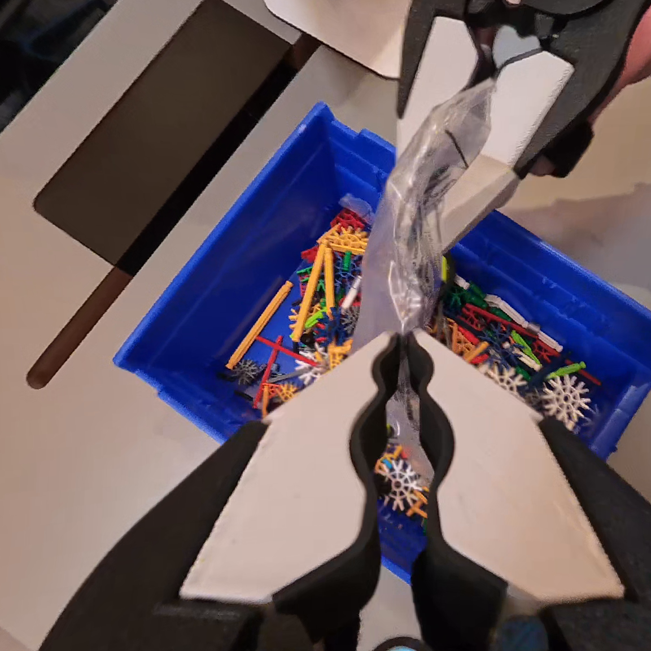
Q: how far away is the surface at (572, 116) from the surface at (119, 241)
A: 0.377 m or so.
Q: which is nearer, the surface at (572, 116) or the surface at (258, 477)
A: The closer one is the surface at (258, 477).
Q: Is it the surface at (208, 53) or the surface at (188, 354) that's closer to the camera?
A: The nearer one is the surface at (188, 354).
